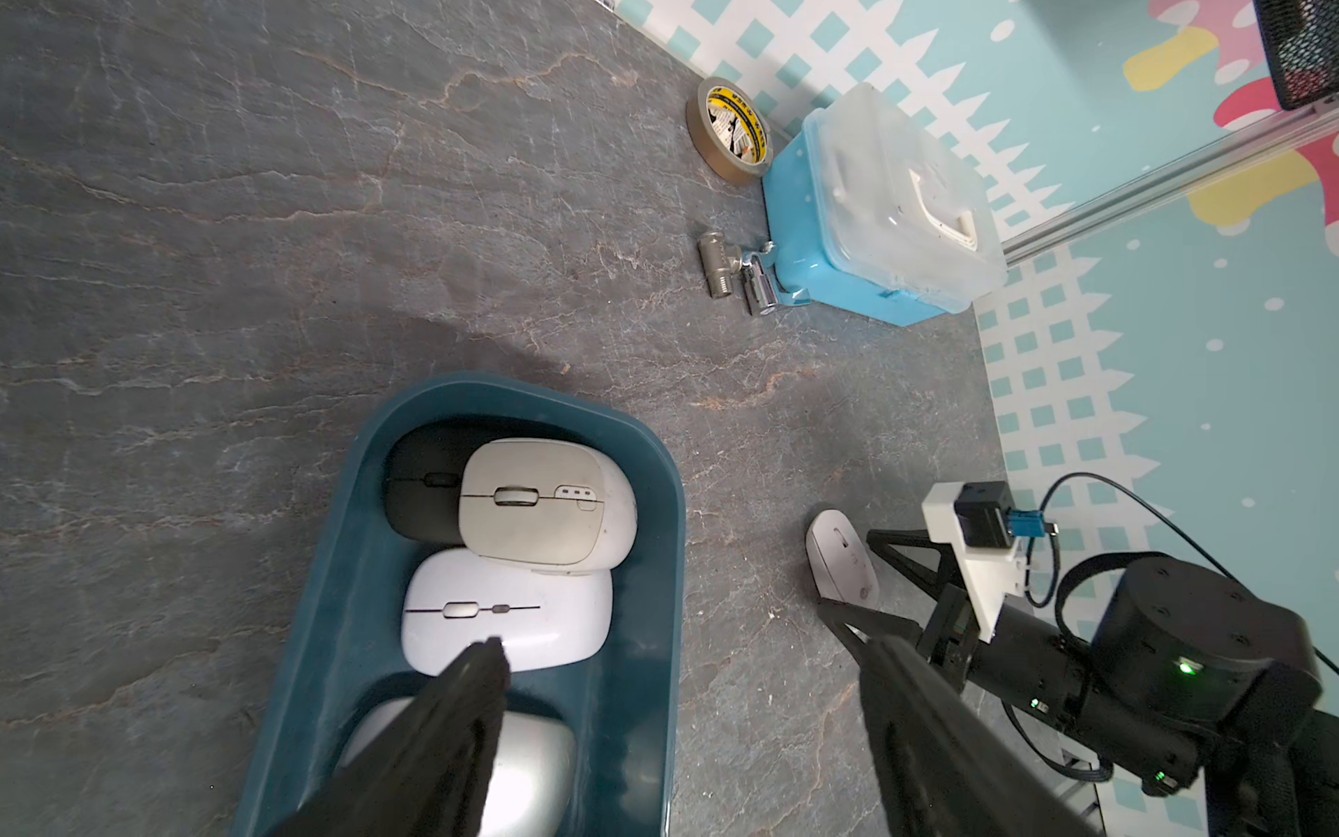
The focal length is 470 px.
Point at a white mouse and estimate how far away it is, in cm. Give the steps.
Position in the image: (471, 597)
Endpoints: (404, 612), (611, 612)
Apparent size = 611 − 404 = 207 px
True size ≈ 10.7 cm
Distance = focal length × true size ÷ apparent size = 470 × 10.7 ÷ 207 = 24.3 cm
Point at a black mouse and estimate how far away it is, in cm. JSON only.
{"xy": [429, 455], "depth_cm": 24.0}
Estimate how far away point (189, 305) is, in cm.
21.7
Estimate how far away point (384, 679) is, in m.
0.222
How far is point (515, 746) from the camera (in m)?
0.228
